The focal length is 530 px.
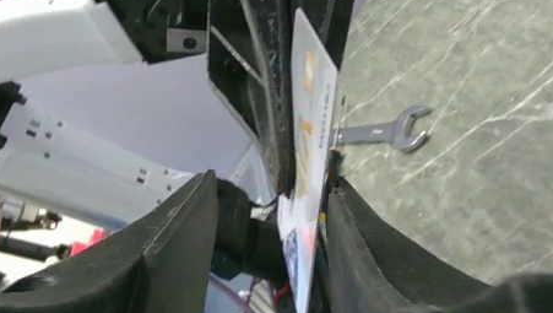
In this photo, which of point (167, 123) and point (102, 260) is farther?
point (167, 123)

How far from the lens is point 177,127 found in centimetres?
84.4

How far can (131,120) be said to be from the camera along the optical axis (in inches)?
32.48

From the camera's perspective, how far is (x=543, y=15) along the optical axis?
1.402 feet

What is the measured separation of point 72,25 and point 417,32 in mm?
387

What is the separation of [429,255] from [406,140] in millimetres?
444

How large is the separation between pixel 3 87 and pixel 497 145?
414 millimetres

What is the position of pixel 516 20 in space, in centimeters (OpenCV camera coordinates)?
(21.2, -12.0, 45.5)

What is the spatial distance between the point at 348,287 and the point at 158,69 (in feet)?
2.404

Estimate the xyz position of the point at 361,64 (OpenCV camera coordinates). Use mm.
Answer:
(108, -118, 670)

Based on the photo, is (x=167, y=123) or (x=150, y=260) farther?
(x=167, y=123)

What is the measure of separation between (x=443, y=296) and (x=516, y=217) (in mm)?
350

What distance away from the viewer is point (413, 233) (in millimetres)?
473

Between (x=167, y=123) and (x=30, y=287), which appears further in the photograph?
(x=167, y=123)

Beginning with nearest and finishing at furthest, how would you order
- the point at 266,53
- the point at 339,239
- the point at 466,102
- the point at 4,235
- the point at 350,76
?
the point at 339,239
the point at 266,53
the point at 466,102
the point at 350,76
the point at 4,235

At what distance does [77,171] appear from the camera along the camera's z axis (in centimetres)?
47.9

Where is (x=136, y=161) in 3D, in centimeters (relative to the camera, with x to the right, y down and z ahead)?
(-13.5, 0.4, 52.0)

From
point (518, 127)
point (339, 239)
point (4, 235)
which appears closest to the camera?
point (339, 239)

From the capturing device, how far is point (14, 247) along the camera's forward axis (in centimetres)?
145.4

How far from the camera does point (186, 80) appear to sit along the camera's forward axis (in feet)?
2.622

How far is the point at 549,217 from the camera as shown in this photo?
1.180 ft

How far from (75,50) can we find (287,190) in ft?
0.762

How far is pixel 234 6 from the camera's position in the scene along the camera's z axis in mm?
205
